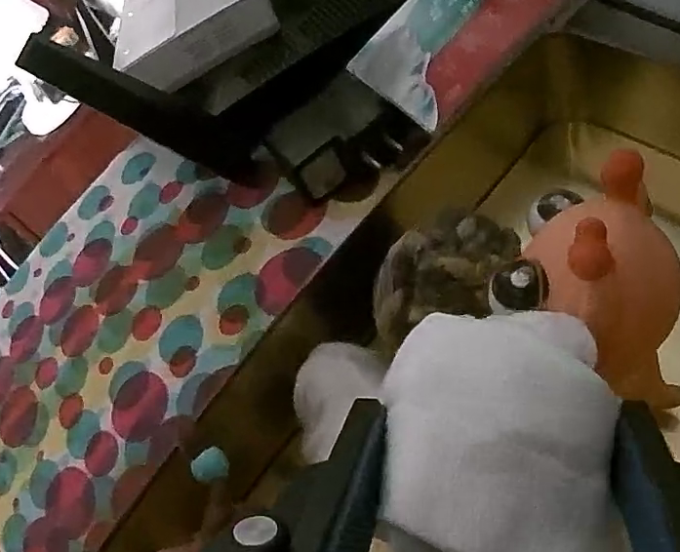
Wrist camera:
- What's the distance to the surface at (x=487, y=0) from the camera position (millimetres)? Roughly is fine. Don't use digits.
- Two hundred fifty-one millimetres
- Give the pixel coordinates of the orange big-eyed toy.
- (x=626, y=284)
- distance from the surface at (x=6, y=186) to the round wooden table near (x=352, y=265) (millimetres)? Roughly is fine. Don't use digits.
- Not visible
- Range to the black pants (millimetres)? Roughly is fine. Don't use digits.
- Can't see any black pants
